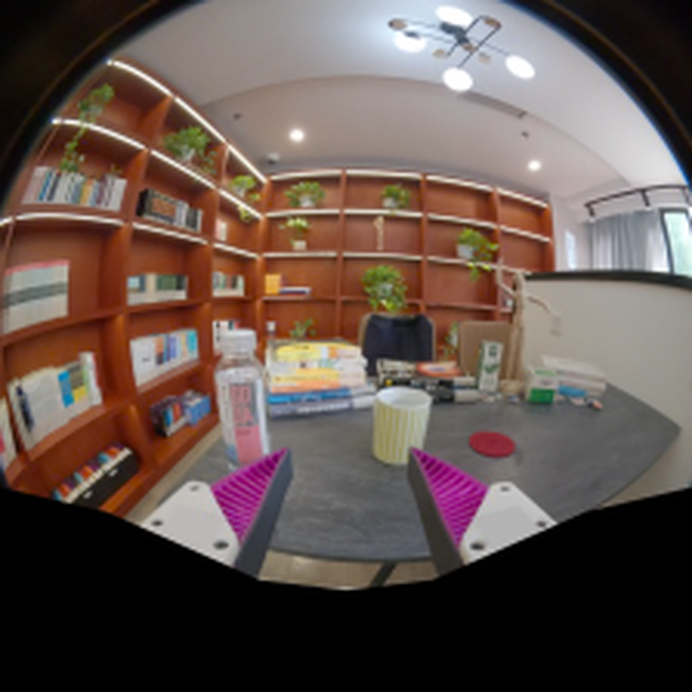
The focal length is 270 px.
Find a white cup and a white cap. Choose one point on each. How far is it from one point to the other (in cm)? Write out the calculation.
White cup: pixel (403, 415), depth ≈ 33.7 cm
White cap: pixel (233, 341), depth ≈ 25.3 cm
Offset in the image plane ≈ 20.9 cm
Depth offset = 33.7 − 25.3 = 8.4 cm
Total distance = √(offset in the image plane² + depth offset²) = √(20.9² + 8.4²) = 22.5 cm
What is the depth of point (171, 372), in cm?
143.0
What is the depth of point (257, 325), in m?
2.745
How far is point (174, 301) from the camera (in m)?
1.449
